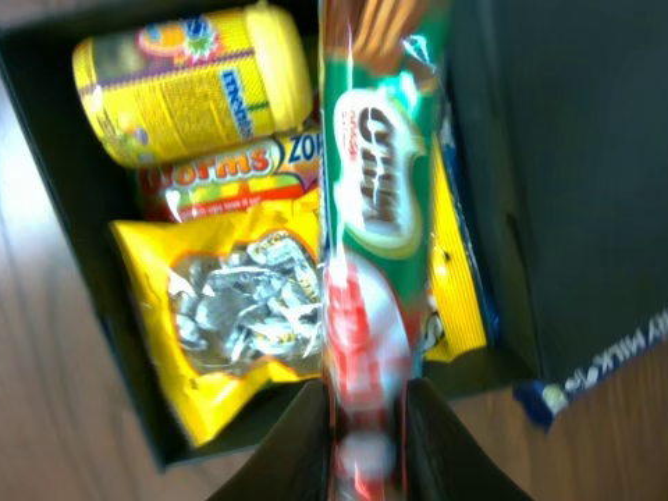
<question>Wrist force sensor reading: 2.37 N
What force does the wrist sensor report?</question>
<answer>2.37 N</answer>
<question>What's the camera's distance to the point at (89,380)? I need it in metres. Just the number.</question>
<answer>0.291</answer>
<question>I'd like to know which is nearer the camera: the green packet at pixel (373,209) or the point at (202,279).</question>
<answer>green packet at pixel (373,209)</answer>
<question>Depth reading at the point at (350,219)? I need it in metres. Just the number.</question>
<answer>0.079</answer>
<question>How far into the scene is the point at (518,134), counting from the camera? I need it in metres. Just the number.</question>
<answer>0.181</answer>
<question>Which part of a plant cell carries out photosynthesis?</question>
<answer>The chloroplast</answer>
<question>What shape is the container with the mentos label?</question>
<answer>It is a cylinder with rounded edges.</answer>
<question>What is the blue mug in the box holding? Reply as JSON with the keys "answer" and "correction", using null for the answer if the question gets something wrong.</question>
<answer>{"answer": null, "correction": "There is no blue mug in the box; it holds candy and snack packages."}</answer>
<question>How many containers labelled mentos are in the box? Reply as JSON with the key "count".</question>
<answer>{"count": 1}</answer>
